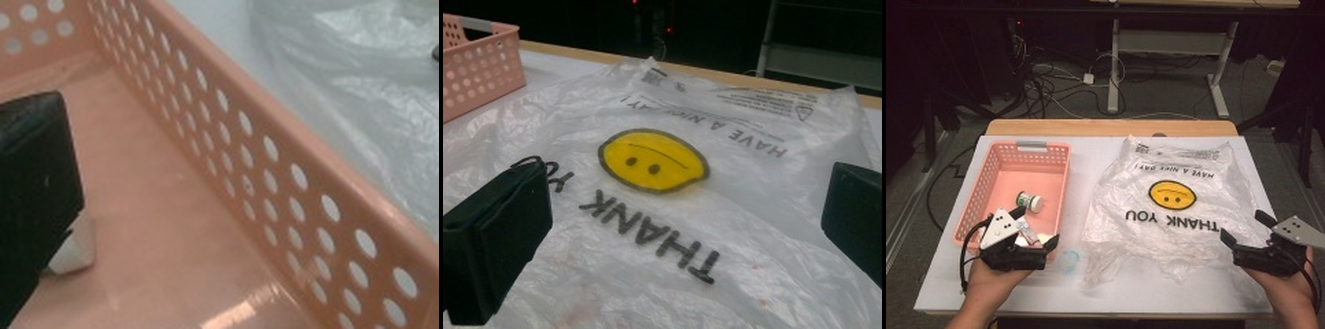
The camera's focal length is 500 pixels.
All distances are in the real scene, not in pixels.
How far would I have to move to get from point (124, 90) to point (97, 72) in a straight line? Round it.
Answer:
3 centimeters.
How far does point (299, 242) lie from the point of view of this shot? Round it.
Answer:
17 centimeters.
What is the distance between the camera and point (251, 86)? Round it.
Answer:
16 centimeters.
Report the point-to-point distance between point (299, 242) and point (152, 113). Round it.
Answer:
13 centimeters.
